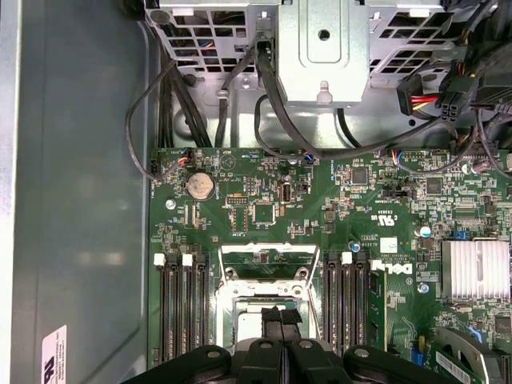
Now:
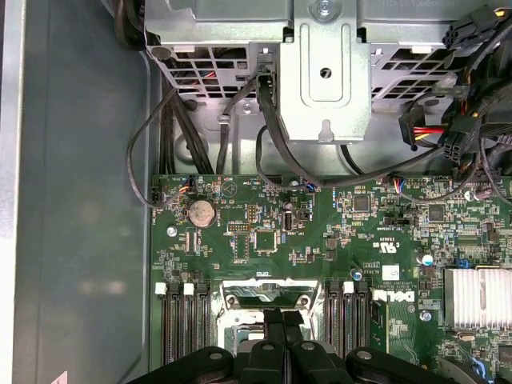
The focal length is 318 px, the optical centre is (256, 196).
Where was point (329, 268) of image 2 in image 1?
[327, 241]
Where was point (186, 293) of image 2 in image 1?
[184, 264]
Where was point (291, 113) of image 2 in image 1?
[290, 74]
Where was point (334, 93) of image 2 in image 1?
[333, 54]
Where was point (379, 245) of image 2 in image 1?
[377, 217]
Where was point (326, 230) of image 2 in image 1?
[324, 202]
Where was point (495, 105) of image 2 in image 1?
[492, 67]
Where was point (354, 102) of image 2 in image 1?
[352, 63]
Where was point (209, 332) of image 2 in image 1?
[208, 303]
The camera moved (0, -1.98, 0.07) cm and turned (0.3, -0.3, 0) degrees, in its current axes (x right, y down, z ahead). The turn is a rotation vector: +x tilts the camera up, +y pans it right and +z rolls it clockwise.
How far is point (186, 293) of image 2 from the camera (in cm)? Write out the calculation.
Match in image 1: (184, 264)
Lens distortion: small
Corrected for the turn = (184, 264) rotated by (-0.3, 0.3, 0) degrees = (186, 266)
Shift in y = 266 - 293 = -27 px
Pixels from centre = 266 - 196 = 70 px
Depth = (focal length * move down - pixels from centre * move ahead) / shift = (318 * (-1.98) - 70 * 0.07) / (-27) = (-629.64 - 4.9) / (-27) = -634.54 / (-27) = 23.5 cm
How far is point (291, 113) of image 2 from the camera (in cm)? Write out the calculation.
Match in image 1: (290, 74)
Lens distortion: small
Corrected for the turn = (290, 74) rotated by (-0.3, 0.3, 0) degrees = (292, 76)
Shift in y = 76 - 113 = -37 px
Pixels from centre = 76 - 196 = -120 px
Depth = (focal length * move down - pixels from centre * move ahead) / shift = (318 * (-1.98) - (-120) * 0.07) / (-37) = (-629.64 - (-8.4)) / (-37) = -621.24 / (-37) = 16.8 cm
